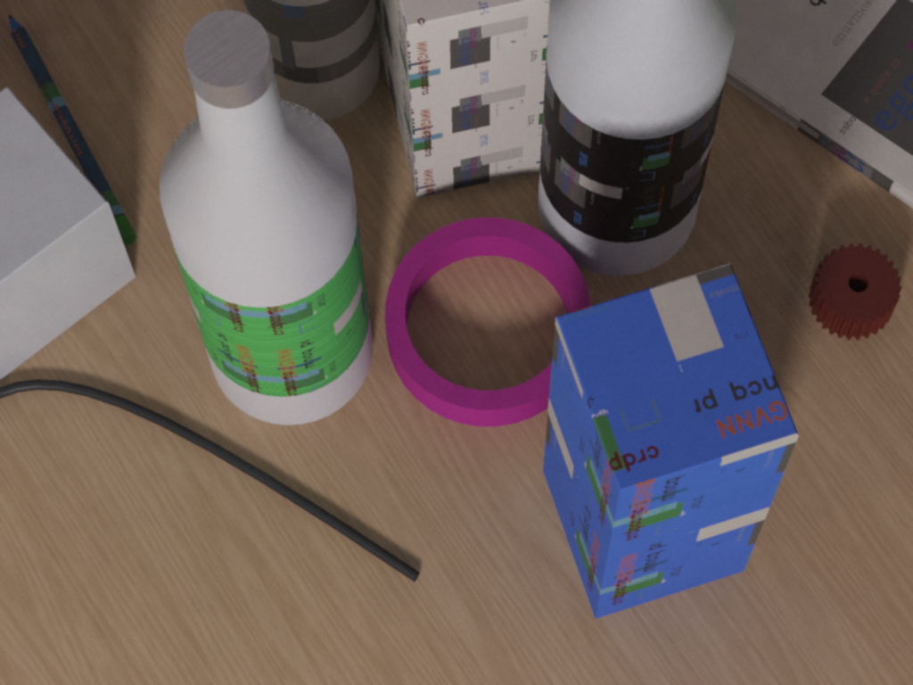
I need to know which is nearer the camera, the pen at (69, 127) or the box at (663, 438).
box

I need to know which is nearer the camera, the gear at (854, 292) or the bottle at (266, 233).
bottle

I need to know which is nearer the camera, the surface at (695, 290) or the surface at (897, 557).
surface at (695, 290)

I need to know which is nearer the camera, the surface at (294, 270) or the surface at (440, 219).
surface at (294, 270)

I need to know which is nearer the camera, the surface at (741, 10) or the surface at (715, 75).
surface at (715, 75)

